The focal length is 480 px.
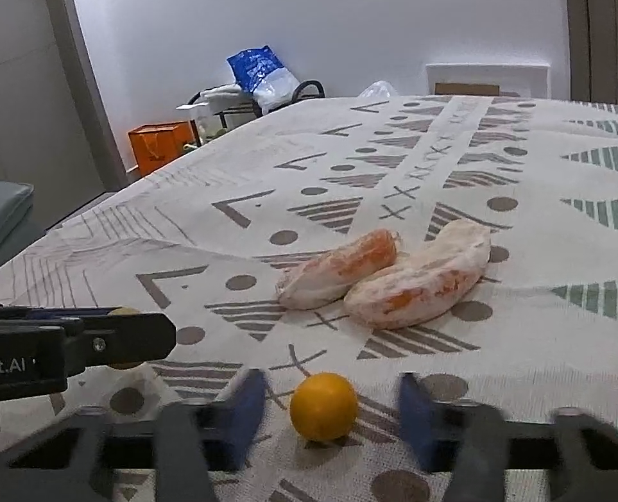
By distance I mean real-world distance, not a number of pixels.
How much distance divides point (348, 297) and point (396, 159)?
18.4 cm

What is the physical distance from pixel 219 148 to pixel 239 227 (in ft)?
0.69

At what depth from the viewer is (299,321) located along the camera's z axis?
225mm

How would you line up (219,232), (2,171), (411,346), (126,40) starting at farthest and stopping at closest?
(126,40) → (2,171) → (219,232) → (411,346)

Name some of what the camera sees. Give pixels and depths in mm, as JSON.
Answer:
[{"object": "small orange fruit", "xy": [323, 406], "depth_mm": 156}]

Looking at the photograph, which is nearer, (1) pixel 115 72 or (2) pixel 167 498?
(2) pixel 167 498

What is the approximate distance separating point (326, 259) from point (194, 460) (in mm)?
161

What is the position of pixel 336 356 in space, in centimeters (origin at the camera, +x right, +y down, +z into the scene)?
(1.2, 4.4, 19.9)

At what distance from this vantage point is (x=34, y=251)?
367mm

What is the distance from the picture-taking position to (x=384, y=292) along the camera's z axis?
0.20 meters

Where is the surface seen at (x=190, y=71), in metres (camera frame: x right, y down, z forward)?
(-0.609, -0.915, 2.274)

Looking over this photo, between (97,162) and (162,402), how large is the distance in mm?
2856

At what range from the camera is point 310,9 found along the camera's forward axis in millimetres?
1777

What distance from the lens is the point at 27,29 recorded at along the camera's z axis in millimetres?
2127

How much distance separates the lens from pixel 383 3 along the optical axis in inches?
63.76

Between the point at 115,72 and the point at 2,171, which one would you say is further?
the point at 115,72

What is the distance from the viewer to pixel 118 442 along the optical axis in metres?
0.08

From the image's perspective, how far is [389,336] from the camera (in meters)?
0.20
